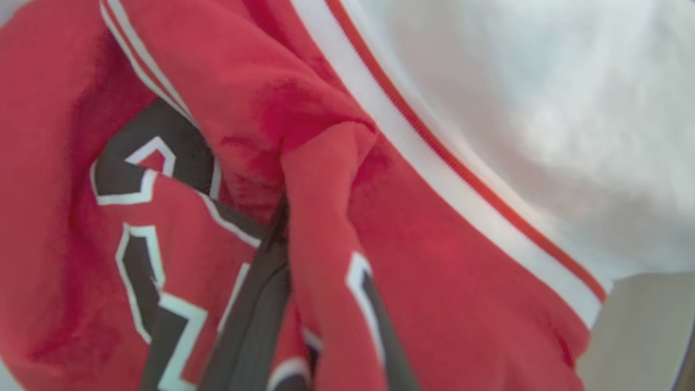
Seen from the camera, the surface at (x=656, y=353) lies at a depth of 12.4 cm.
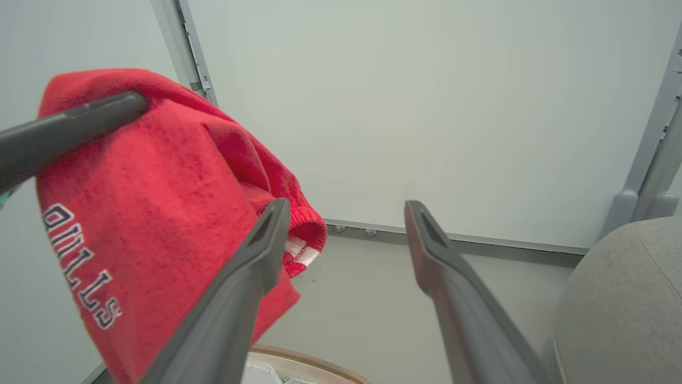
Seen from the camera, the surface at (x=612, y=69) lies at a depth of 47.6 cm.
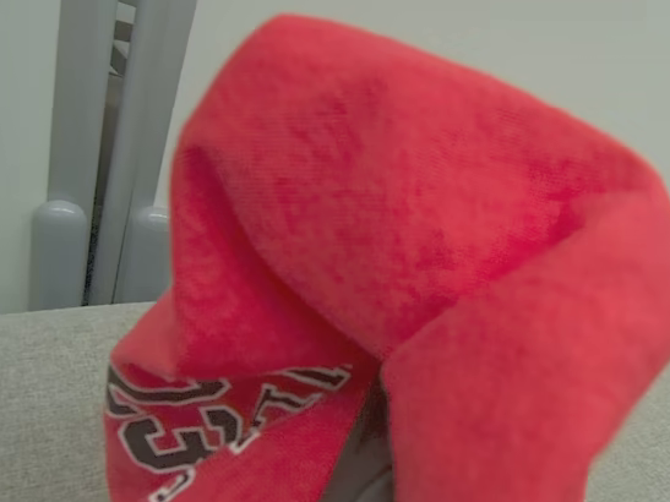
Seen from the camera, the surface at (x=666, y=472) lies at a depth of 26.2 cm.
